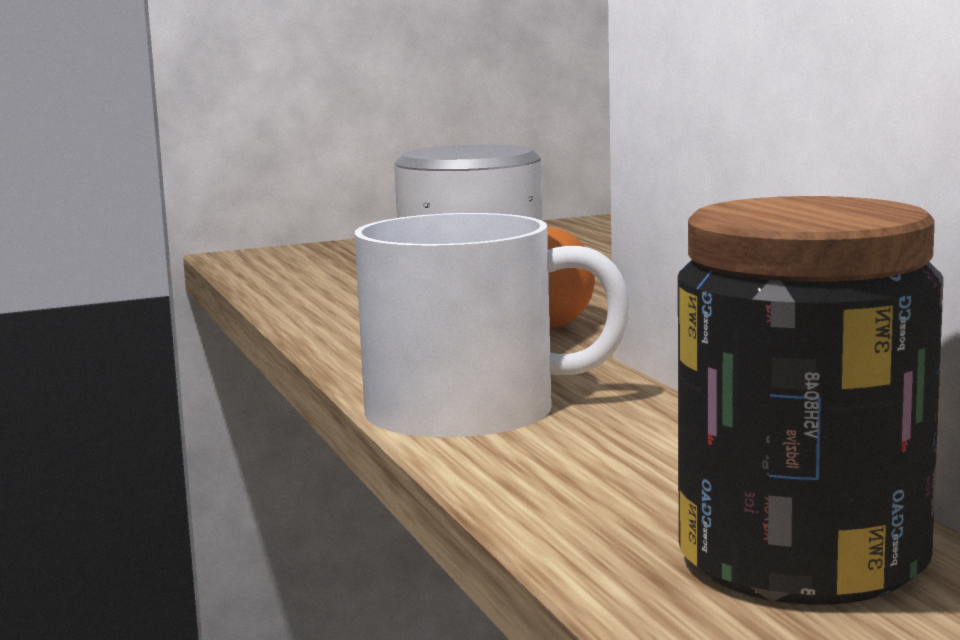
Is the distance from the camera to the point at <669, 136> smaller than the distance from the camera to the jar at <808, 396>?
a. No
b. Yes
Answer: a. No
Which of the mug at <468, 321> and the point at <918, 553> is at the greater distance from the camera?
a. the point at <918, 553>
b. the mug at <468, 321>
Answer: b. the mug at <468, 321>
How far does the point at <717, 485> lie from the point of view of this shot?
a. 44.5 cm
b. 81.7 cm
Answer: a. 44.5 cm
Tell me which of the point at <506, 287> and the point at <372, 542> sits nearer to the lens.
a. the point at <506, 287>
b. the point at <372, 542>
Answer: a. the point at <506, 287>
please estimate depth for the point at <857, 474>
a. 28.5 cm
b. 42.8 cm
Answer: b. 42.8 cm
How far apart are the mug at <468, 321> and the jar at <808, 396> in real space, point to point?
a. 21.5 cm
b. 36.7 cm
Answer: a. 21.5 cm
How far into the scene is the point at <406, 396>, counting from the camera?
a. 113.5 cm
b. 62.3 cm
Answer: b. 62.3 cm
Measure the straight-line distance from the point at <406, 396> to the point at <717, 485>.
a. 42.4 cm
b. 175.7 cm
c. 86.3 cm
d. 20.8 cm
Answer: d. 20.8 cm
